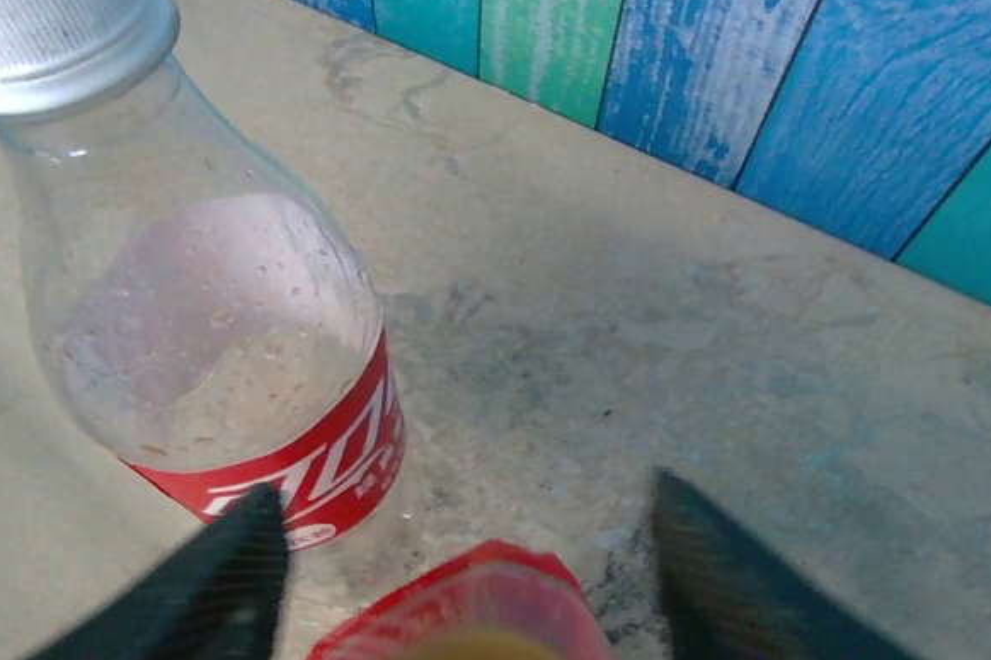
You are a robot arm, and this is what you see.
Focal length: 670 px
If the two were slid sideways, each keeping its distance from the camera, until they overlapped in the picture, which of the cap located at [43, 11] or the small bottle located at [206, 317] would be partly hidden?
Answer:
The small bottle
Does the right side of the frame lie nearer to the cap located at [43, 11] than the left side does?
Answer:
No
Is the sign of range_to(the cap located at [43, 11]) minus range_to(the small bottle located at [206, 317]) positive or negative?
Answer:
Negative
